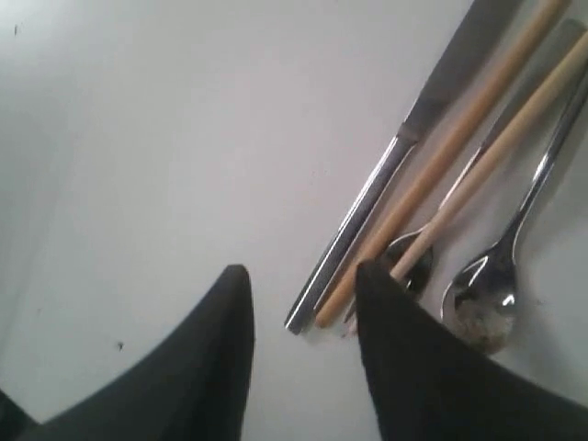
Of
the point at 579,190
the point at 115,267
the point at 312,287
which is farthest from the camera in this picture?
the point at 115,267

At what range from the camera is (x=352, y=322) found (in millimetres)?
219

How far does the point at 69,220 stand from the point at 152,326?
0.304 ft

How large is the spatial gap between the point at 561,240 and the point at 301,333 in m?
0.124

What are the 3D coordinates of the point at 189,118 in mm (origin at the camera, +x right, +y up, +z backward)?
(-60, 49, -264)

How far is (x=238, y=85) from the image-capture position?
25.4 centimetres

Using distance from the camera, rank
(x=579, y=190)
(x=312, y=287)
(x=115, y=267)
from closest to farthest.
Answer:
1. (x=579, y=190)
2. (x=312, y=287)
3. (x=115, y=267)

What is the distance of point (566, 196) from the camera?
186 millimetres

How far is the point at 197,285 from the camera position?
0.253 m

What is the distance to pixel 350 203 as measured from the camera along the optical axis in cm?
22.2

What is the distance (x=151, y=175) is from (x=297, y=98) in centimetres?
10.1

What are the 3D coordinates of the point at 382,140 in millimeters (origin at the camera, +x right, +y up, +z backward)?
(43, 30, -218)

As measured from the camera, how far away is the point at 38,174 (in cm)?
30.9

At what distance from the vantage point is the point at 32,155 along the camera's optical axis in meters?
0.312

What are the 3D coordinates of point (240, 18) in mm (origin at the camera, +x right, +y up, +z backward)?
(-30, 104, -259)

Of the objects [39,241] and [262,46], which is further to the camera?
[39,241]

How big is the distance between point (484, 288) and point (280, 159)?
0.377 ft

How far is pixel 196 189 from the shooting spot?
25.7 centimetres

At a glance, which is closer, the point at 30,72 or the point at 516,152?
the point at 516,152

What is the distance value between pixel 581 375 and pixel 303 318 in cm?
11.9

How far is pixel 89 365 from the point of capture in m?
0.279

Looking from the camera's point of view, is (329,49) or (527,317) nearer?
(527,317)

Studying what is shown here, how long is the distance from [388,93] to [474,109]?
0.042m
